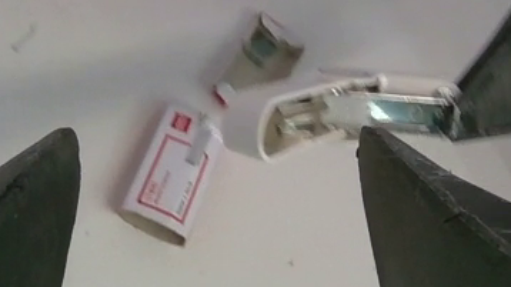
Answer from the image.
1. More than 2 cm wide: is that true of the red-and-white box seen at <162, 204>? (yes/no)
yes
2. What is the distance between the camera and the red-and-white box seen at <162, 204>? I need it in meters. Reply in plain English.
The red-and-white box seen at <162, 204> lies at roughly 0.307 m from the camera.
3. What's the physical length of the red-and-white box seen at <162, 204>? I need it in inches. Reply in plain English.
The length of the red-and-white box seen at <162, 204> is about 2.8 in.
